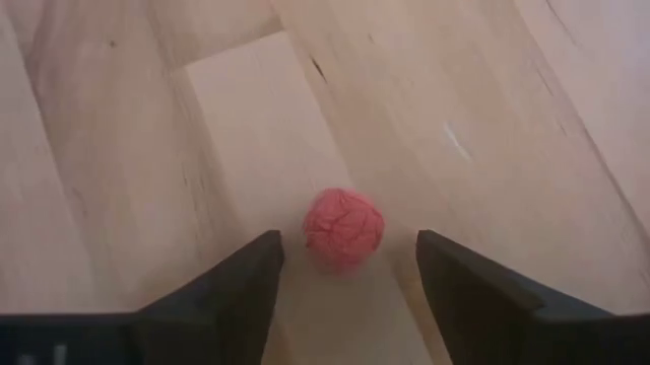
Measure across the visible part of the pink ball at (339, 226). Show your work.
True span ≈ 2.4 cm
Edge pixels: (314, 201), (368, 255)
Apparent span = √((368 - 314)² + (255 - 201)²) = 76 px
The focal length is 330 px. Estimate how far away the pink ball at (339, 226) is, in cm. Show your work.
Distance from the camera = focal length · true span / apparent span = 330 · 2.4 / 76 = 10.4 cm
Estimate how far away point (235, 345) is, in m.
0.065
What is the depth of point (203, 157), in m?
0.114
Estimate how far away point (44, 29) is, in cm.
11.9
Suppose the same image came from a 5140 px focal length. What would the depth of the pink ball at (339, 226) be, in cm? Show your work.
Distance from the camera = focal length · true span / apparent span = 5140 · 2.4 / 76 = 162.3 cm
